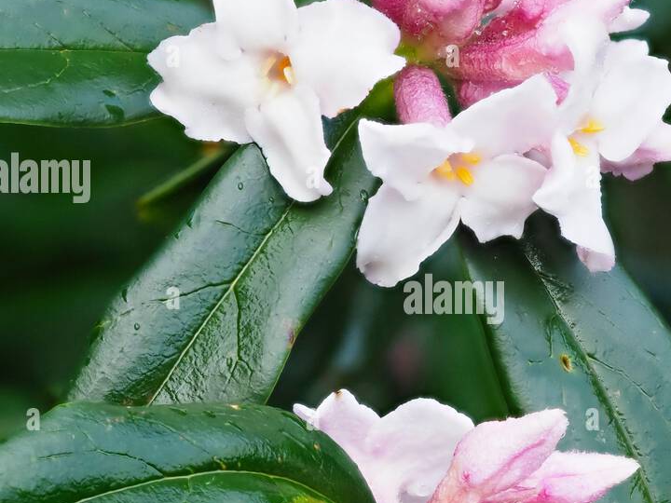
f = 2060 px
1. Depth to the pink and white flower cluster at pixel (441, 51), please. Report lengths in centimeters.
18.3 centimetres
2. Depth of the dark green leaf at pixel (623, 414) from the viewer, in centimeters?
18.0 centimetres
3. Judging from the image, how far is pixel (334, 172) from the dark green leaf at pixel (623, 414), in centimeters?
3.3 centimetres
